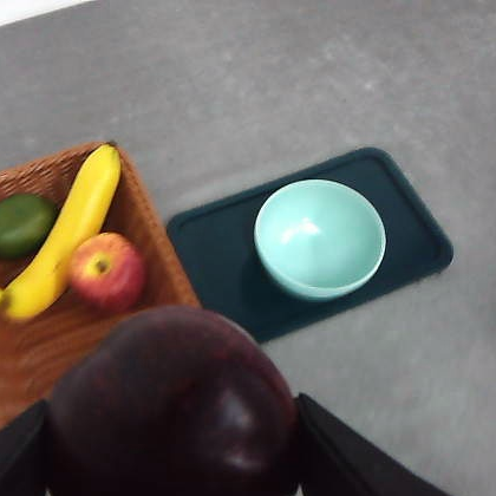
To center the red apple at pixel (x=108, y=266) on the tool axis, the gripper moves 0.061 m left and 0.080 m down.
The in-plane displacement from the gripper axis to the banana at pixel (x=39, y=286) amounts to 0.124 m left and 0.100 m down.
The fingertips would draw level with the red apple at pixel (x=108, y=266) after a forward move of 0.345 m.
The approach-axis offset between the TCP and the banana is 0.347 m.
